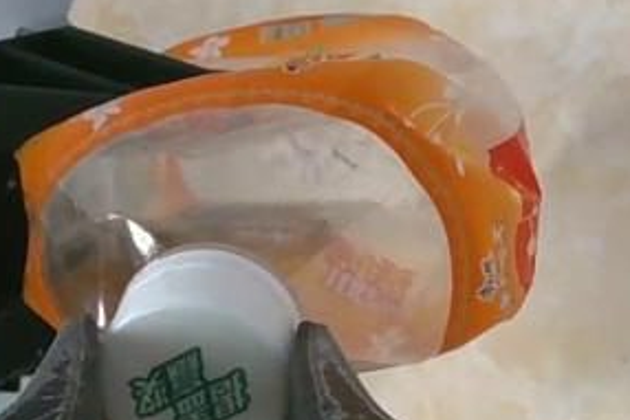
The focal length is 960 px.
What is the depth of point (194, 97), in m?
0.181
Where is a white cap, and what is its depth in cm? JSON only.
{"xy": [199, 333], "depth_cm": 13.3}
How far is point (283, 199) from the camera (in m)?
0.176
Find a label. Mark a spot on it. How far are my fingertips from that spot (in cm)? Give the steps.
Where the fingertips would meet: pixel (210, 340), depth ≈ 14.9 cm
Label: pixel (205, 401), depth ≈ 13.5 cm
Ahead = object depth - fingertip depth = 13.5 - 14.9 = -1.4 cm
Right of the fingertips ≈ 0.0 cm
Down from the fingertips ≈ 0.7 cm
Straight-line distance = √(ahead² + right² + down²) = √((-1.4)² + 0.0² + 0.7²) = 1.6 cm
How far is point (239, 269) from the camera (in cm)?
14.2
